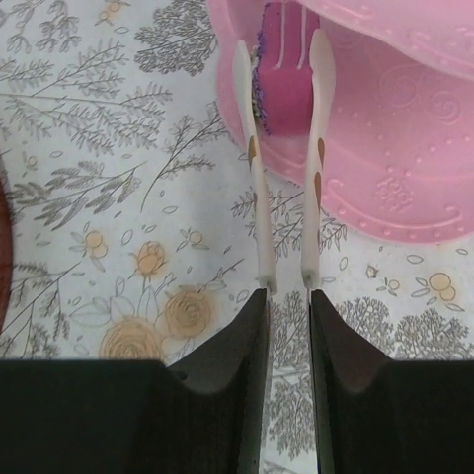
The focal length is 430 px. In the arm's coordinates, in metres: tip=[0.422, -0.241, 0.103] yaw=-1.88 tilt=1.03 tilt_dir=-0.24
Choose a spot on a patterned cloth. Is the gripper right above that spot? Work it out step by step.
Patterned cloth: pixel (76, 79)
Where the gripper would land: (309, 299)
Gap right in the image ≈ -0.149 m
Gap up in the image ≈ 0.138 m
Image right, in the arm's axes = (cos(yaw), sin(yaw)) = (cos(-1.88), sin(-1.88)) = (-0.304, -0.953)
Image up, in the arm's axes = (-sin(yaw), cos(yaw)) = (0.953, -0.304)
Move = gap right × image right + gap up × image up = -0.149 × (-0.304, -0.953) + 0.138 × (0.953, -0.304) = (0.177, 0.100) m
Target = tip + move = (0.422, -0.241) + (0.177, 0.100) = (0.599, -0.141) m
Distance to move = √(0.177² + 0.100²) = 0.203 m
Lined up (within 0.02 m)? 0.203 ≥ 0.02, so no
